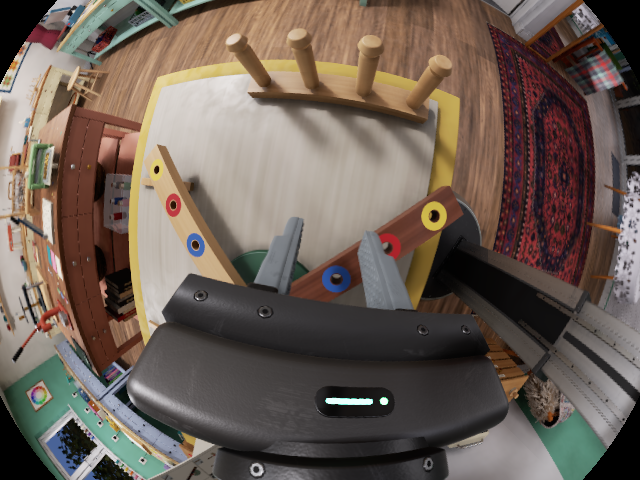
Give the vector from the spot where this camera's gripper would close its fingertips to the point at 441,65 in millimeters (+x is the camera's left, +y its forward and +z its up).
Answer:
(-87, -43, 135)

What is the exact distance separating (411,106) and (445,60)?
86 mm

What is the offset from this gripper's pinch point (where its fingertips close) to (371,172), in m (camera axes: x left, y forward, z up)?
(-0.051, 0.082, 0.075)

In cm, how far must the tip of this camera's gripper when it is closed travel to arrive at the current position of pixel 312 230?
10.3

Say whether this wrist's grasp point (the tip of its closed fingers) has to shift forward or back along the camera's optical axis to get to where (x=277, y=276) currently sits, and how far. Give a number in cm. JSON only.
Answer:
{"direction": "back", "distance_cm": 6.3}

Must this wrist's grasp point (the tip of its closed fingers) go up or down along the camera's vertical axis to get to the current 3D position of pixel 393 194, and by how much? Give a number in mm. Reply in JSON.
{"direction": "up", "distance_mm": 50}

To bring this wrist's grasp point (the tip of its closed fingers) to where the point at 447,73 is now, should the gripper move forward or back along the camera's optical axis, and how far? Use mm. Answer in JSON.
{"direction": "back", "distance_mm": 38}

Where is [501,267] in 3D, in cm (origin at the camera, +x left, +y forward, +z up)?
(-57.0, 50.0, -8.6)

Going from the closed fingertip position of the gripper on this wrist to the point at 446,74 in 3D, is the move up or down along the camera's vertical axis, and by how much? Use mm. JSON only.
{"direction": "up", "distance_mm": 131}

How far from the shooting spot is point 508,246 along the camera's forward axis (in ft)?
3.32

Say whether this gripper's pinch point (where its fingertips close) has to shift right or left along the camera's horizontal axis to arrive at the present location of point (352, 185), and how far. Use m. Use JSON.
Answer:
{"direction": "right", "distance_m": 0.029}

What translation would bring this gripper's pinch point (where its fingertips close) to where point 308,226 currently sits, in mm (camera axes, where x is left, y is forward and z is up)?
(22, 101, 13)

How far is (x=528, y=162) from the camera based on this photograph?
88.9 cm

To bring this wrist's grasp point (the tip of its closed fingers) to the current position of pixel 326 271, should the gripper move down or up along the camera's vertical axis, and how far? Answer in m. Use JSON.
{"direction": "down", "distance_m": 0.032}

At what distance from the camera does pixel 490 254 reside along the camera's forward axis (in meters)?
0.58

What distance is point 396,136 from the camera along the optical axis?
22.3cm

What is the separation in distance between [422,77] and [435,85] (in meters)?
0.01

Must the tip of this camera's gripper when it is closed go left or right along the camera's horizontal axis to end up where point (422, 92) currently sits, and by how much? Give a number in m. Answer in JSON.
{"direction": "right", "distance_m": 0.091}

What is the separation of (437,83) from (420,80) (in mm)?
19

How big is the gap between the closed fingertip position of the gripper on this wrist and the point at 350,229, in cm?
10.1
